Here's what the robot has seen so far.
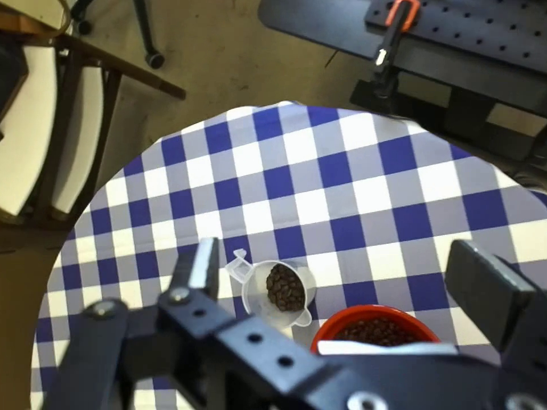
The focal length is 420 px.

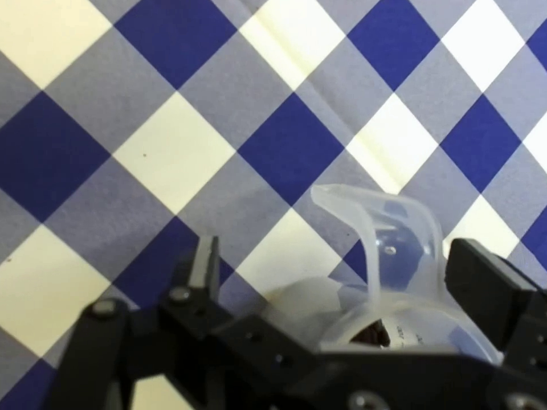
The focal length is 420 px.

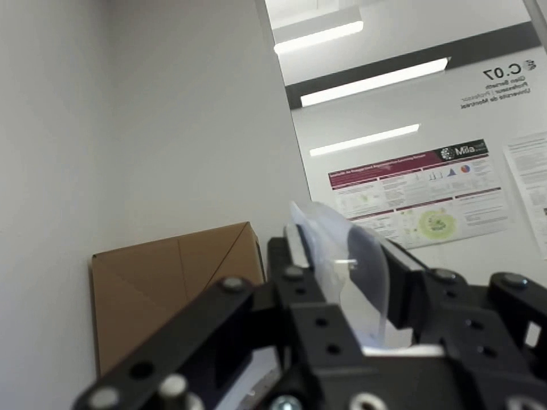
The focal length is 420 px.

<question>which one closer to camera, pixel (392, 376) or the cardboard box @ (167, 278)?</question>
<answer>Pixel (392, 376).</answer>
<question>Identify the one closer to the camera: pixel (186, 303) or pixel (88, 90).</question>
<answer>Pixel (186, 303).</answer>
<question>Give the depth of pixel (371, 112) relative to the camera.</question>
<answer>279.1 cm.</answer>
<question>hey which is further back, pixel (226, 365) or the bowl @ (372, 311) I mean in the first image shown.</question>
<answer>The bowl @ (372, 311).</answer>
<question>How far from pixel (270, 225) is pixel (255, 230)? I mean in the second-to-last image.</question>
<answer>0.8 cm.</answer>
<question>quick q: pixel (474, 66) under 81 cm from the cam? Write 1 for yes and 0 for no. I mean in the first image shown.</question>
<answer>1</answer>
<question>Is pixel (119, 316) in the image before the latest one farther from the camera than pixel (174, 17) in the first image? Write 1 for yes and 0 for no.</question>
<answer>0</answer>
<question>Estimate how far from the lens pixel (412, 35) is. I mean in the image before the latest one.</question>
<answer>23.8 cm.</answer>
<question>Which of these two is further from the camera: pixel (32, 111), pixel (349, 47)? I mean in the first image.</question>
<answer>Pixel (32, 111).</answer>
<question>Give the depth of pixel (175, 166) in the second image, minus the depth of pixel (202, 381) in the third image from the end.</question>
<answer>8.9 cm.</answer>
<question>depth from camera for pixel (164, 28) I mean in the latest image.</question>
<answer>152.6 cm.</answer>
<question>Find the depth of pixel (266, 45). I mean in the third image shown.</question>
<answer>145.3 cm.</answer>
